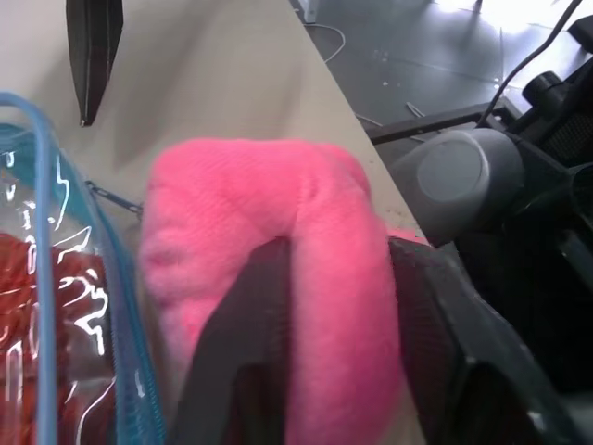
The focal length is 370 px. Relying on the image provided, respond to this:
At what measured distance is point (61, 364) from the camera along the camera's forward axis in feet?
0.387

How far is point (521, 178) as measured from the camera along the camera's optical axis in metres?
0.334

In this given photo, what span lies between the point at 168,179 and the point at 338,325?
5.8 centimetres

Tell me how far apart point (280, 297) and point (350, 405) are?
0.026 m

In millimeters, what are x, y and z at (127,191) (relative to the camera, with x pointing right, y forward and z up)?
(-82, 175, 16)

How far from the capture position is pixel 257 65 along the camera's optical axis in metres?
0.226

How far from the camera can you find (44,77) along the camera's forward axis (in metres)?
0.216

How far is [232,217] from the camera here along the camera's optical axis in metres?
0.090

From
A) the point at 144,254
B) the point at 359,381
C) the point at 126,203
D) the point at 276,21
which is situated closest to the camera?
the point at 359,381

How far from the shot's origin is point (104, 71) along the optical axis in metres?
0.166

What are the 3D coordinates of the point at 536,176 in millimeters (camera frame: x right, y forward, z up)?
(214, 322, 42)

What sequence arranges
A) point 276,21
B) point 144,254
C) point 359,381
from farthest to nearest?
point 276,21 > point 144,254 > point 359,381

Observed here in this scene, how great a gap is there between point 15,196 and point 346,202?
144 millimetres

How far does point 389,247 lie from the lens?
0.087 meters

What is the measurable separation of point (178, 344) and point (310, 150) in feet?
0.196

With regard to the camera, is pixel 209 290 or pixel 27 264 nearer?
pixel 209 290

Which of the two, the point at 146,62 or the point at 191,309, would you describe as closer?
the point at 191,309

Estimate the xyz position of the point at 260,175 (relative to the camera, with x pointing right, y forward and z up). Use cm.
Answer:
(-0.9, 9.2, 1.2)

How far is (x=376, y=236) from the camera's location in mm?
85

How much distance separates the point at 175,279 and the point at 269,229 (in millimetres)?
26

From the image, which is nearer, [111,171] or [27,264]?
[27,264]

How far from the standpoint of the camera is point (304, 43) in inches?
9.43

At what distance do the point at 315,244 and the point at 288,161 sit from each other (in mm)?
24
